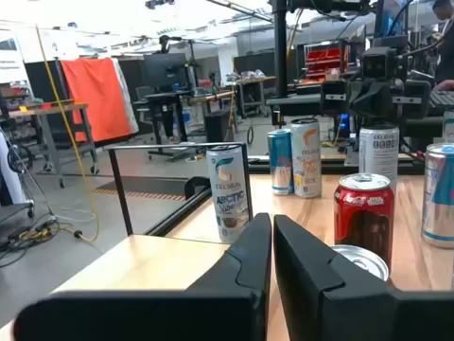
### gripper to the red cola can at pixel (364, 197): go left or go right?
right

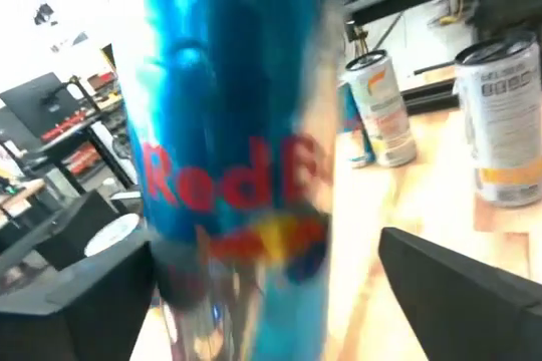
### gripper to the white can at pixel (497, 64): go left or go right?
right

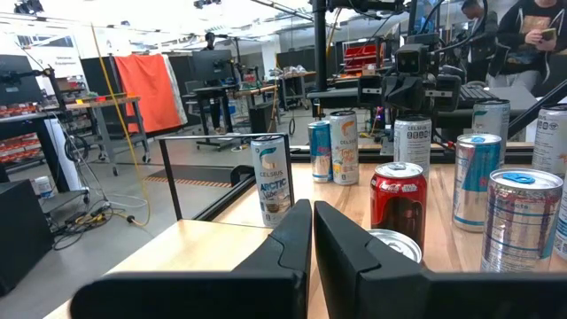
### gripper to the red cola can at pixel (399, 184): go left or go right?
right

